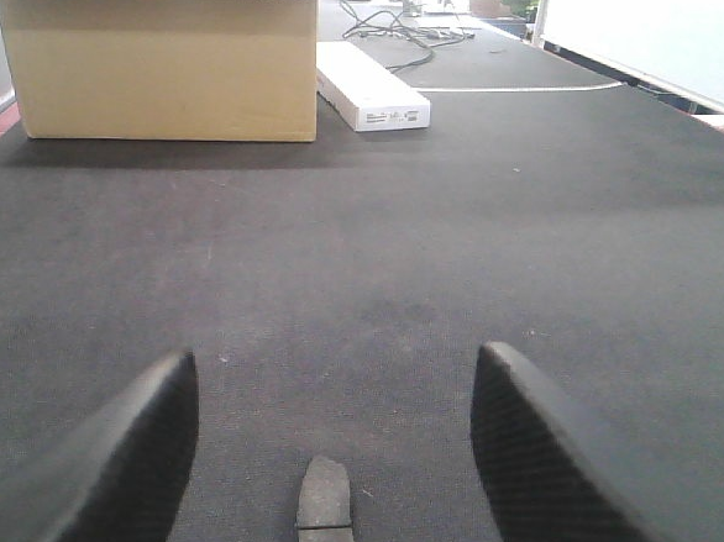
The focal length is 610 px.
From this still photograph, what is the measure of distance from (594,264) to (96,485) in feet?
2.207

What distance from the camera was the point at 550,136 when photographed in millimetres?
1070

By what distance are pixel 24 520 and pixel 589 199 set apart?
856 mm

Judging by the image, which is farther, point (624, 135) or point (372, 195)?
point (624, 135)

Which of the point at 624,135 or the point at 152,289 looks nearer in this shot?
the point at 152,289

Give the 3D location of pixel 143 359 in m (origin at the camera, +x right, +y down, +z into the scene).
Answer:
(-0.178, 0.073, 0.500)

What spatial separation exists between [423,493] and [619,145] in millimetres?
830

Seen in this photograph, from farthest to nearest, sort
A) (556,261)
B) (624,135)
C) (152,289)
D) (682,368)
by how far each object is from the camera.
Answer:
(624,135)
(556,261)
(152,289)
(682,368)

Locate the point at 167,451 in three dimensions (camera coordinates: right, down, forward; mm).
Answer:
(-31, 29, 99)

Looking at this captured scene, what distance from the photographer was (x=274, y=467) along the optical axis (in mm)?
417

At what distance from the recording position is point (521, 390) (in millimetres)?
98

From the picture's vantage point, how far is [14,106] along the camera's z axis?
108.2cm

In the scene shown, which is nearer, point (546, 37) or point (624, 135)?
point (624, 135)

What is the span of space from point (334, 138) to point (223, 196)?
0.290 m

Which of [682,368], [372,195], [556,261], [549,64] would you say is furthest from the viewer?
[549,64]

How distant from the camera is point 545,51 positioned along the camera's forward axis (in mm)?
1737

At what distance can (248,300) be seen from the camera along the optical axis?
23.01 inches

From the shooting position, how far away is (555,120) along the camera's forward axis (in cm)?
115.4

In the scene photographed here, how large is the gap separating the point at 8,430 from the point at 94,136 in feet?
2.033

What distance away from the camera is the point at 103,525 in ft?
0.242

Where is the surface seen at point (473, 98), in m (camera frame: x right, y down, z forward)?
(0.233, -0.361, 1.265)

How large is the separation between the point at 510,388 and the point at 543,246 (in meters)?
0.638

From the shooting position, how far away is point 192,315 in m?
0.559
